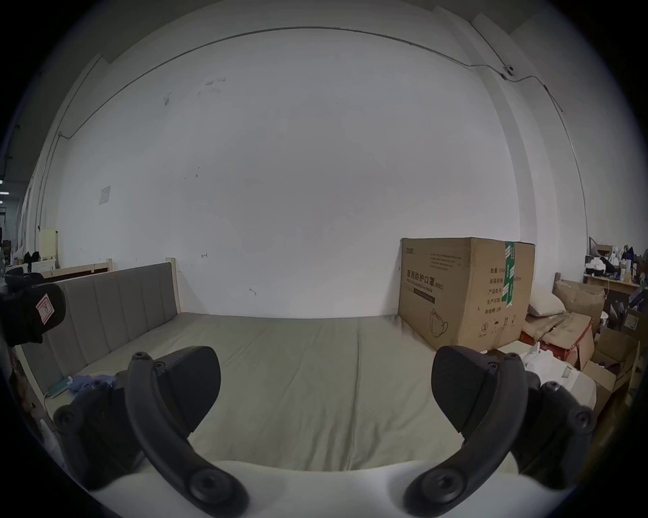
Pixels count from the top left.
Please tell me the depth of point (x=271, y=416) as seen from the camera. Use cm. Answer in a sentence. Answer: Along the camera's viewing axis, point (x=271, y=416) is 38.2 centimeters out.
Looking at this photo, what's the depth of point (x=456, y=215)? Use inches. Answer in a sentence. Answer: The distance between the lens and point (x=456, y=215) is 43.4 inches.
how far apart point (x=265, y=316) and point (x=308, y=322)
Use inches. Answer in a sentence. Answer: distance from point (x=265, y=316) to point (x=308, y=322) is roughly 11.0 inches
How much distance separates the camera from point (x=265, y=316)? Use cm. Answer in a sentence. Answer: The camera sees point (x=265, y=316) at a depth of 112.8 centimeters.
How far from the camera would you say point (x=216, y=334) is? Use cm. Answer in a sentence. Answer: Relative to the camera, point (x=216, y=334) sits at a depth of 83.2 centimeters.
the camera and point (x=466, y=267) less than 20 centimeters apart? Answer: no
